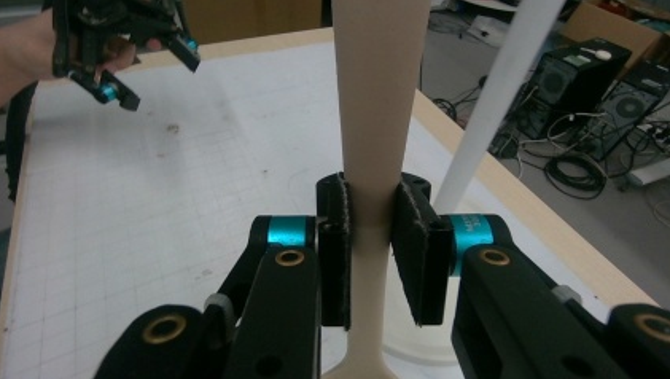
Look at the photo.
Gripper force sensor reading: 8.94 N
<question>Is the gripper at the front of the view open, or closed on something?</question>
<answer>Closed on a beige post</answer>
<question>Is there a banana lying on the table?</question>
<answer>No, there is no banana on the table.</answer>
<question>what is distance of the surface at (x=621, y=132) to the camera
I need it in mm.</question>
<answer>about 1360 mm</answer>
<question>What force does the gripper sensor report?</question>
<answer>8.94 N</answer>
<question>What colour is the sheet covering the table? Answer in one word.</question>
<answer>White</answer>
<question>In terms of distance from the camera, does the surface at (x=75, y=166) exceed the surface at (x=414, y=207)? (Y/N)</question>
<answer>Y</answer>
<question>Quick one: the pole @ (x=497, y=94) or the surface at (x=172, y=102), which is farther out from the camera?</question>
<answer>the surface at (x=172, y=102)</answer>
